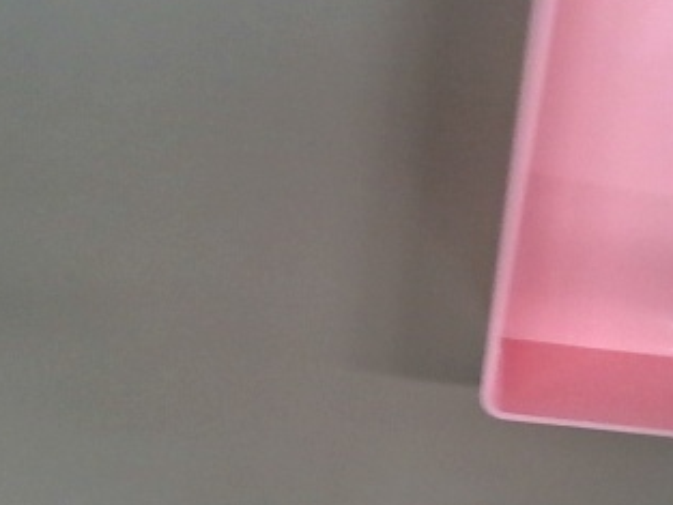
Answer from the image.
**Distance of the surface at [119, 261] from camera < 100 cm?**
Yes.

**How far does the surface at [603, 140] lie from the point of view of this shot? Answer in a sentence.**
Its depth is about 50.9 cm.

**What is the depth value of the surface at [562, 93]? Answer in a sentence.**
It's about 50.4 cm away.

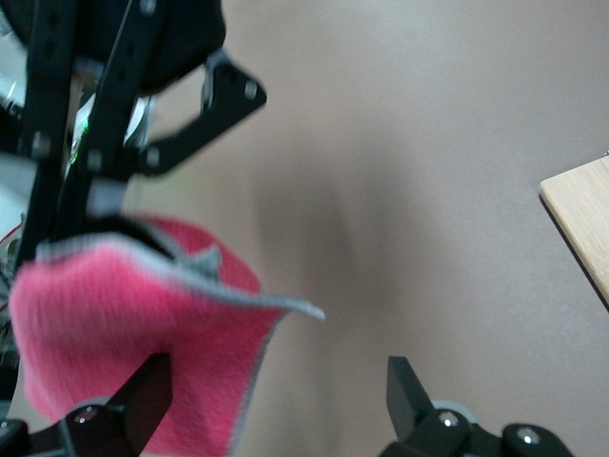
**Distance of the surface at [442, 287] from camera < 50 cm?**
Yes.

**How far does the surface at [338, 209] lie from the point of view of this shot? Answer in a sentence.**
Its depth is about 47.4 cm.

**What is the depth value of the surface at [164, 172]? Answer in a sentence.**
It's about 17.4 cm away.

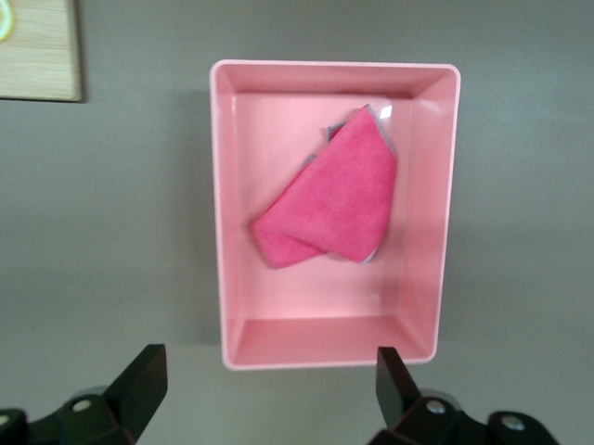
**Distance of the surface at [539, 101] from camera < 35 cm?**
No.

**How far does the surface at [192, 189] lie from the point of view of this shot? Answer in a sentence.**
Its depth is about 45.2 cm.

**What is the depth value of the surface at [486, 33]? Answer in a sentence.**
It's about 43.6 cm away.

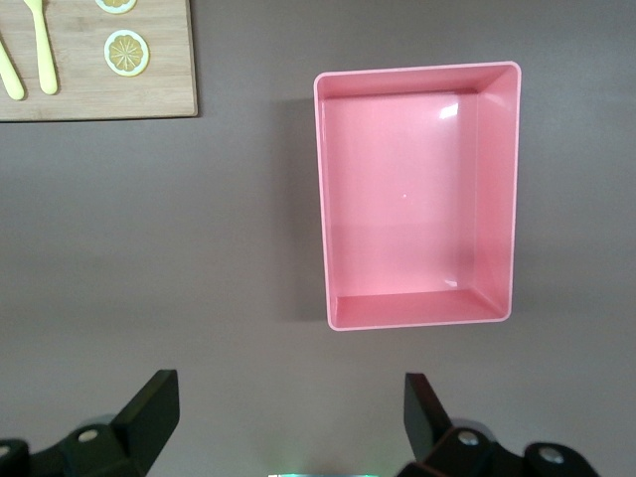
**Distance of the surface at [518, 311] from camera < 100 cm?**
Yes.

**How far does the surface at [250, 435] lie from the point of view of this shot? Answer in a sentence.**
Its depth is about 65.4 cm.

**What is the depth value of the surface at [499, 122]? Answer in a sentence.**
It's about 49.4 cm away.

